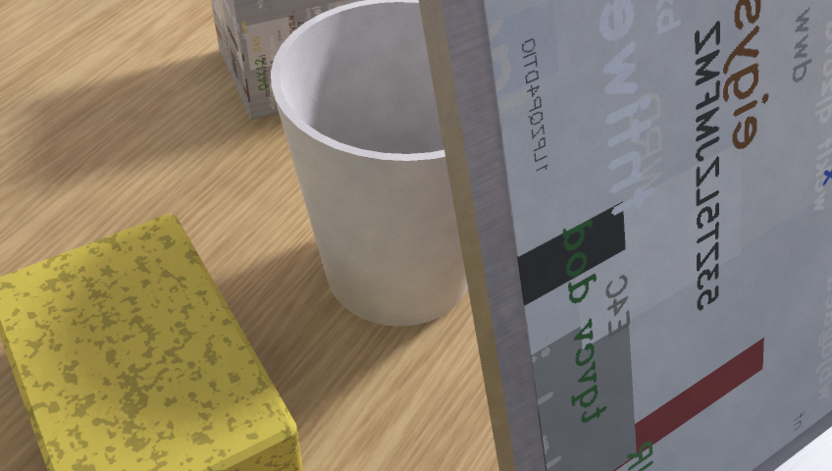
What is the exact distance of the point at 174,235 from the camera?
324 mm

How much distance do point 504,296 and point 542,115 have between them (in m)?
0.04

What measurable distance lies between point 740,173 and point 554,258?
0.203 feet

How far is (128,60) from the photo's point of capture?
459 millimetres

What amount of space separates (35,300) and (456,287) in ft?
0.50

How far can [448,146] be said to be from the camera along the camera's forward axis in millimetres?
180

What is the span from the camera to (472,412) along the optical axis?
0.32 m

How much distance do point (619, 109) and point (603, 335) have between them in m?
0.06

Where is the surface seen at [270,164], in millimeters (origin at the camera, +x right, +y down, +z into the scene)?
(-68, -33, 409)

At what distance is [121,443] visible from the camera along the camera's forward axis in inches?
10.52

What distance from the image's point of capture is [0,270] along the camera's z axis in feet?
1.19

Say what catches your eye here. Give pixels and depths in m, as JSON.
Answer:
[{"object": "cup", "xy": [367, 193], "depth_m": 0.281}]

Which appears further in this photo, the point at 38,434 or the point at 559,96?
the point at 38,434

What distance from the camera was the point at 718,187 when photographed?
224 mm

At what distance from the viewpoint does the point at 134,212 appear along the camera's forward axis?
0.39 m

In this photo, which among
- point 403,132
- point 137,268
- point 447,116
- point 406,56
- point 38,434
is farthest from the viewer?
point 403,132

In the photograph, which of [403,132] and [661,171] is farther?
[403,132]

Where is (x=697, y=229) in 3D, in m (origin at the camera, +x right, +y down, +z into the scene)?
(0.072, -0.002, 0.225)
